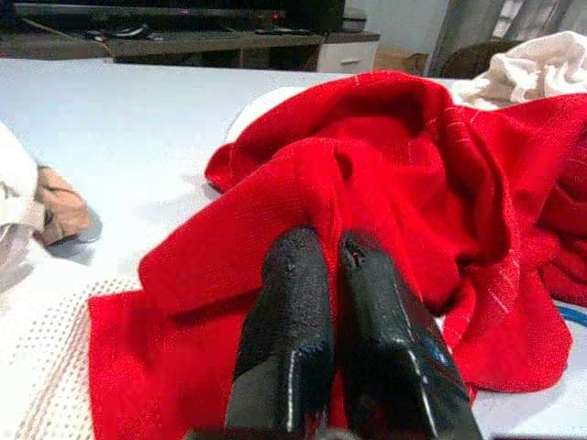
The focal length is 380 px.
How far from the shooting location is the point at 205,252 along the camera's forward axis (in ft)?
0.399

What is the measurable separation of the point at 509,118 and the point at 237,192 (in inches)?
5.97

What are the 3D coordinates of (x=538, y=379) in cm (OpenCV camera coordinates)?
(10.5, 6.8, 15.7)

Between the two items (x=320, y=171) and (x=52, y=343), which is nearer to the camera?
(x=320, y=171)

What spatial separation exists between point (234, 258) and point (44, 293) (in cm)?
9.1

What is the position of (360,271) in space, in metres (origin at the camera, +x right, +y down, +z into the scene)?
(0.013, 0.010, 0.073)

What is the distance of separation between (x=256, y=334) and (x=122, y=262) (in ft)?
0.547

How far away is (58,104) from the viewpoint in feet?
1.312

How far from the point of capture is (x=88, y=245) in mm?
214

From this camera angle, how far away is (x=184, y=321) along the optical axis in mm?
134

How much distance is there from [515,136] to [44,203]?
24.3 centimetres

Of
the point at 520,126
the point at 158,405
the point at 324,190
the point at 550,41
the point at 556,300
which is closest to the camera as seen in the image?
the point at 324,190

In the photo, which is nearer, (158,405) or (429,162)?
(158,405)

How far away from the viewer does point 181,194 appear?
273mm

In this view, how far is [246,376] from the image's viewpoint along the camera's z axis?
61 mm

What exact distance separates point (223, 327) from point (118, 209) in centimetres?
16.2

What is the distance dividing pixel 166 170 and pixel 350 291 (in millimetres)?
263

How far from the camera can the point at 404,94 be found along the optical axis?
160mm

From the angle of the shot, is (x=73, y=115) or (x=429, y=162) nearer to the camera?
(x=429, y=162)

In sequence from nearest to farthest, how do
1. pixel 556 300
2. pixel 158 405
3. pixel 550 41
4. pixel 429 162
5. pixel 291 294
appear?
pixel 291 294
pixel 158 405
pixel 429 162
pixel 556 300
pixel 550 41

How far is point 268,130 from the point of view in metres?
0.192

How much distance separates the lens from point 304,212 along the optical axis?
98mm

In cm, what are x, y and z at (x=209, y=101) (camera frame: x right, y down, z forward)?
(-10.8, -15.3, 46.4)
